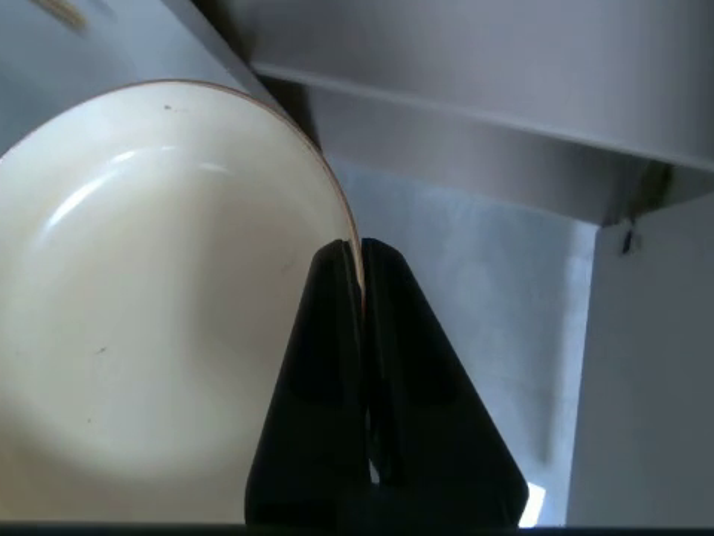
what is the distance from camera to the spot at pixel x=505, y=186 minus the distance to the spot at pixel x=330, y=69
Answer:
about 26.5 centimetres
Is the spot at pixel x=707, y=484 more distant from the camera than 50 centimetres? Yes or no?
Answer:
no
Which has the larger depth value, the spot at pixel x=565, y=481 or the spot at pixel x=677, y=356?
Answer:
the spot at pixel x=565, y=481
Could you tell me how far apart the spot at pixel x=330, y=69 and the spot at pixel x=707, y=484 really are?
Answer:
about 41.9 centimetres
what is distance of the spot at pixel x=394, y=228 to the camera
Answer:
about 81.6 centimetres
